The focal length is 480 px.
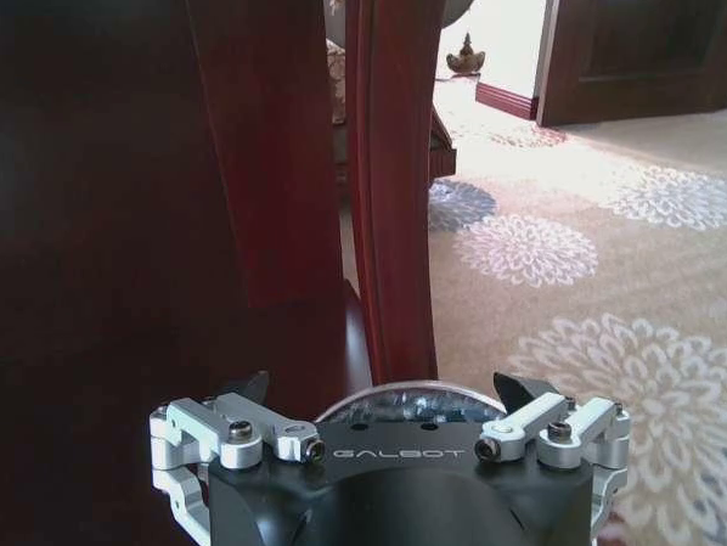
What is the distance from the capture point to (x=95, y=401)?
689 mm

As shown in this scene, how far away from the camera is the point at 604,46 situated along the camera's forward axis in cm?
175.6

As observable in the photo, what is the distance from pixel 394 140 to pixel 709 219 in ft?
3.86

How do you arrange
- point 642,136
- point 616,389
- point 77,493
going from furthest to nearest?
point 642,136 > point 616,389 > point 77,493

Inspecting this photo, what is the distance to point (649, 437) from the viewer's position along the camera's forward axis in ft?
2.22

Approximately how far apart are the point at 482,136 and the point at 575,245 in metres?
0.84

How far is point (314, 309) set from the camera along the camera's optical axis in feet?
2.81

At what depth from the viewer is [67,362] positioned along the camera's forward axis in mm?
756

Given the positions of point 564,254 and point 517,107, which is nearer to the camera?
point 564,254

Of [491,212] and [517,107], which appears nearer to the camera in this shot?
[491,212]

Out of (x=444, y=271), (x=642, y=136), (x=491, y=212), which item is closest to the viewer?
(x=444, y=271)

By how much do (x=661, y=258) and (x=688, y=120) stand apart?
1.17 m

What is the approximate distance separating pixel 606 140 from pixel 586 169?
0.32 m

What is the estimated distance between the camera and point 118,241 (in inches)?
28.59

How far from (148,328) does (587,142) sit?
5.189ft

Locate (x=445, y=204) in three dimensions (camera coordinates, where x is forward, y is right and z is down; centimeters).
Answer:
(132.9, 22.9, -19.1)

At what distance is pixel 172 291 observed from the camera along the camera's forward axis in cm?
79.2

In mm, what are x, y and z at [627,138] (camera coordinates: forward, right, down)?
(1737, 970, -496)

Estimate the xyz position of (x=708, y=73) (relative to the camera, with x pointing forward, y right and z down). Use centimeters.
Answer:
(187.9, 136.8, -79.3)

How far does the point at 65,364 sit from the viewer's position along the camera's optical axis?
0.75m

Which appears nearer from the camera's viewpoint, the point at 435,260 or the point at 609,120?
the point at 435,260

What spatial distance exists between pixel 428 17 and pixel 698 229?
113.8cm

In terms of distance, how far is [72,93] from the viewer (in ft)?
2.02
